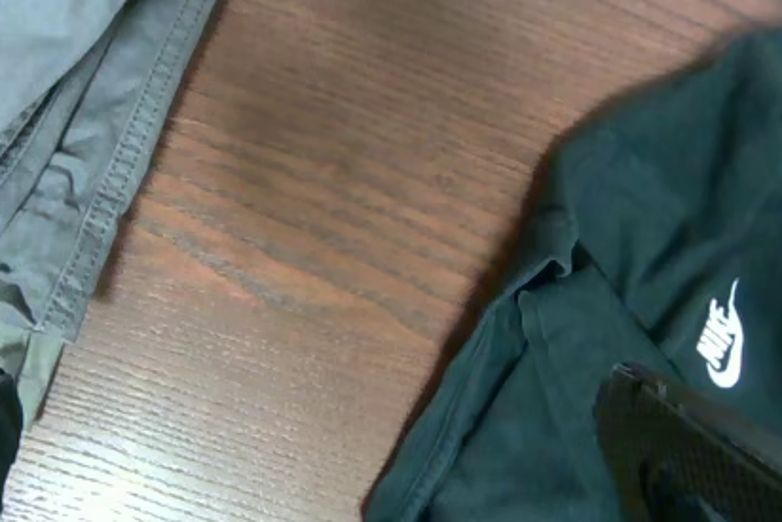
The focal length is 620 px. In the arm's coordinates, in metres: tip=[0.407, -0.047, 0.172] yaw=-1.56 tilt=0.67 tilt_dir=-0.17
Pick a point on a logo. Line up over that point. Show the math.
Logo: pixel (720, 344)
Where the gripper would land: (250, 340)
Offset right in the picture ≈ 0.220 m
Offset up in the picture ≈ -0.003 m
Picture right, in the arm's axes = (cos(yaw), sin(yaw)) = (cos(-1.56), sin(-1.56)) = (0.011, -1.000)
Picture up, in the arm's axes = (-sin(yaw), cos(yaw)) = (1.000, 0.011)
Move = offset right * picture right + offset up * picture up = 0.220 * (0.011, -1.000) + (-0.003) * (1.000, 0.011) = (-0.001, -0.220) m
Target = tip + move = (0.407, -0.047) + (-0.001, -0.220) = (0.406, -0.267) m
Distance to move = sqrt((-0.001)^2 + (-0.220)^2) = 0.220 m
Lined up to begin with (within 0.02 m)? 0.220 >= 0.02, so no
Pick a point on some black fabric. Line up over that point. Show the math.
Black fabric: pixel (726, 209)
Where the gripper would land: (250, 340)
Offset right in the picture ≈ 0.228 m
Offset up in the picture ≈ 0.061 m
Picture right, in the arm's axes = (cos(yaw), sin(yaw)) = (cos(-1.56), sin(-1.56)) = (0.011, -1.000)
Picture up, in the arm's axes = (-sin(yaw), cos(yaw)) = (1.000, 0.011)
Move = offset right * picture right + offset up * picture up = 0.228 * (0.011, -1.000) + 0.061 * (1.000, 0.011) = (0.064, -0.227) m
Target = tip + move = (0.407, -0.047) + (0.064, -0.227) = (0.471, -0.274) m
Distance to move = sqrt(0.064^2 + (-0.227)^2) = 0.236 m
Lined up to begin with (within 0.02 m)? 0.236 >= 0.02, so no
